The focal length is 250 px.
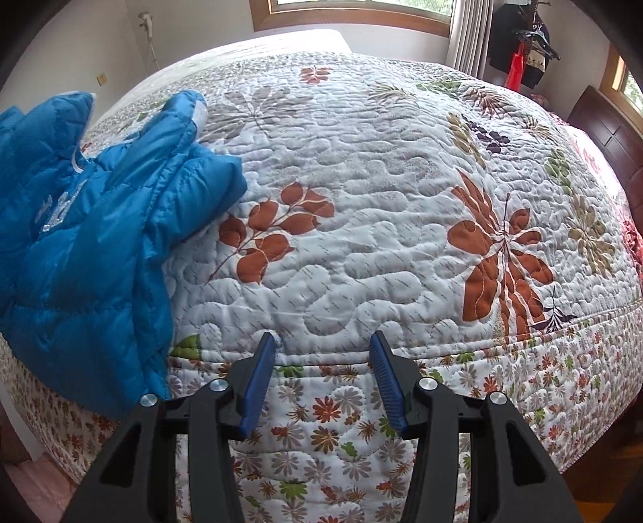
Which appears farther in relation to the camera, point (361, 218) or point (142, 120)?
point (142, 120)

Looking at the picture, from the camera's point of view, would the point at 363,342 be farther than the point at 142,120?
No

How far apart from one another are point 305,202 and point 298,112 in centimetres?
14.9

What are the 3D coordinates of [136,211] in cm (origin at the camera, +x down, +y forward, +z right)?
(-3.1, 9.4, -9.1)

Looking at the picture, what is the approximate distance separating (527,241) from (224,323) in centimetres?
28.7

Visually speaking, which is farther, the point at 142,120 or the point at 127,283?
the point at 142,120

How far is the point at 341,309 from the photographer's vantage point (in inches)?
5.13

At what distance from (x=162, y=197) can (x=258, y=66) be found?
0.454m

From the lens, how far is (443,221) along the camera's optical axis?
0.152m

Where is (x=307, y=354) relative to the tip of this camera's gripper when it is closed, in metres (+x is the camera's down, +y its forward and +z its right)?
(0.004, -0.007, -0.008)

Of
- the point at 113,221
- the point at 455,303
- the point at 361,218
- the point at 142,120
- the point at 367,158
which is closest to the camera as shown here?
the point at 113,221

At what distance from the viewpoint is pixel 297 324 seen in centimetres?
12.8

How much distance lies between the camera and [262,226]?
0.160 m

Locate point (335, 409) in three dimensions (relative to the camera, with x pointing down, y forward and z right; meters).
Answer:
(0.066, 0.108, 0.007)

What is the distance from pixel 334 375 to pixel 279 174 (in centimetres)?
15.1

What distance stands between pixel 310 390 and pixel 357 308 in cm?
4.9

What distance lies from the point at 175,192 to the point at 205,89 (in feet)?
1.298

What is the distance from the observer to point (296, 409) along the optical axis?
4.31 inches

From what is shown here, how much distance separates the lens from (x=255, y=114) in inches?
9.42

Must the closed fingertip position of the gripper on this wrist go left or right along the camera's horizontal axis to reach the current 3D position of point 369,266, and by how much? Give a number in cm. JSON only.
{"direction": "right", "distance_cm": 2.6}

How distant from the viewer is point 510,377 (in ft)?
0.401

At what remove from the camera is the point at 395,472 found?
0.090 m

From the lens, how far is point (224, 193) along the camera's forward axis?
143 mm

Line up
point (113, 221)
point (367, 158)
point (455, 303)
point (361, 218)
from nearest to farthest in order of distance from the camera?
point (113, 221) → point (455, 303) → point (361, 218) → point (367, 158)

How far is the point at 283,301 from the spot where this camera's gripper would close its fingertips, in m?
0.031

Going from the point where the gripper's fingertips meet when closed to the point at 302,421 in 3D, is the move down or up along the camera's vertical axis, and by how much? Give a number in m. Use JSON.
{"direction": "down", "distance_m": 0.036}

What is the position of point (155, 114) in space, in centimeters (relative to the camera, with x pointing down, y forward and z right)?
(-30.7, 31.7, -31.7)
